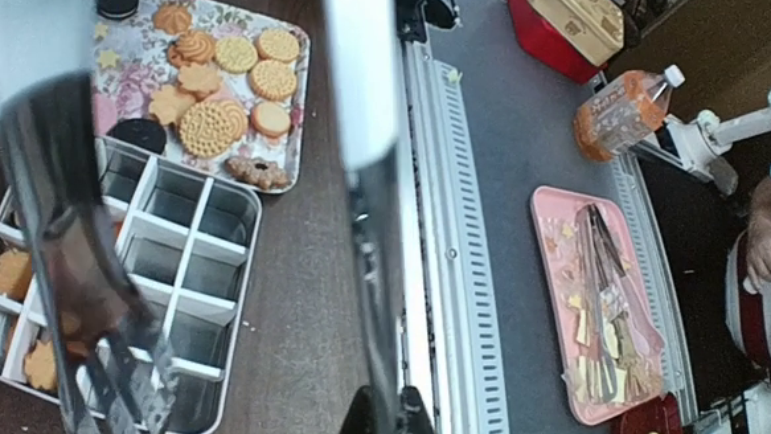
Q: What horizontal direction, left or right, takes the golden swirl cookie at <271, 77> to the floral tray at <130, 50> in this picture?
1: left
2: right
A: 1
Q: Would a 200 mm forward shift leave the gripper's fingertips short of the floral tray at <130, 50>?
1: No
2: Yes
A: 2
